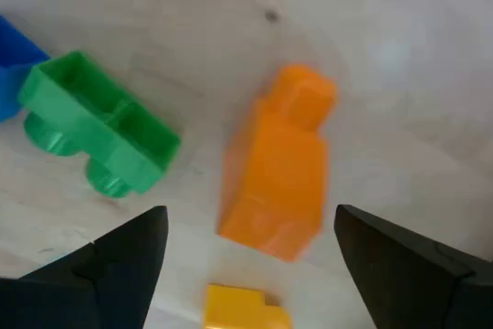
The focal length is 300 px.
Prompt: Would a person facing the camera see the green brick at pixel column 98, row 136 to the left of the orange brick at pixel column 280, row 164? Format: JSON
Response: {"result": "no"}

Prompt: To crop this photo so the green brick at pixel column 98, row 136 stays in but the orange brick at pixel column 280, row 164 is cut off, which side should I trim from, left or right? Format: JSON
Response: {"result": "right"}

